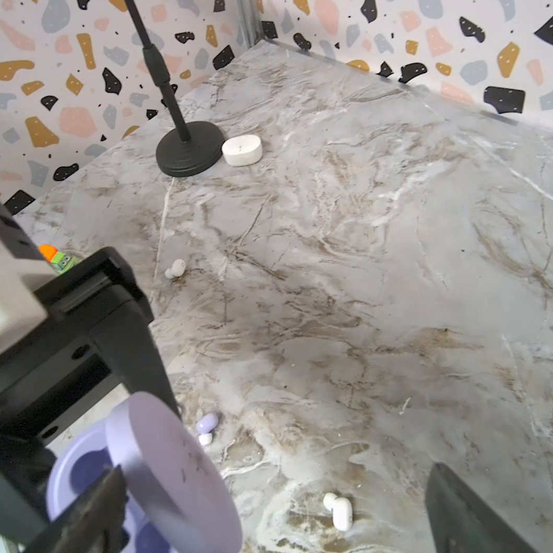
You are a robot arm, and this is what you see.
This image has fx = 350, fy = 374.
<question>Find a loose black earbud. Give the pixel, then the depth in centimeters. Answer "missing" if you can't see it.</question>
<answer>missing</answer>
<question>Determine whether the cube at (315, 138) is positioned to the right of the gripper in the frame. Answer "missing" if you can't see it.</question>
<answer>missing</answer>
<question>Forward gap along the approach axis between gripper tips and the white earbud at (339, 510)? Answer "missing" if you can't see it.</question>
<answer>roughly 10.9 cm</answer>
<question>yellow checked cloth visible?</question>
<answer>no</answer>
